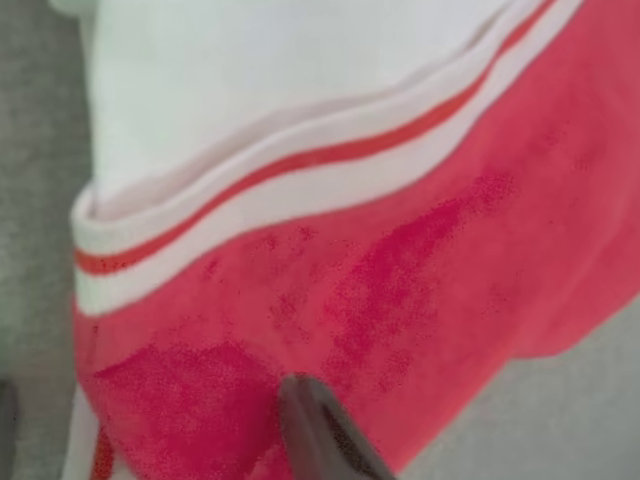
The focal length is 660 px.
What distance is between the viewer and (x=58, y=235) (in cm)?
9.4

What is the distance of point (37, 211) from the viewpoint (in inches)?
3.58

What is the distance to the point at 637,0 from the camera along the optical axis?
0.19m

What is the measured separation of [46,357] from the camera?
0.307 feet

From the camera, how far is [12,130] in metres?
0.09

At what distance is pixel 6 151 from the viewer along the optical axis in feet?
0.29

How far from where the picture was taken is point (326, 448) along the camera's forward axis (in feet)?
0.29
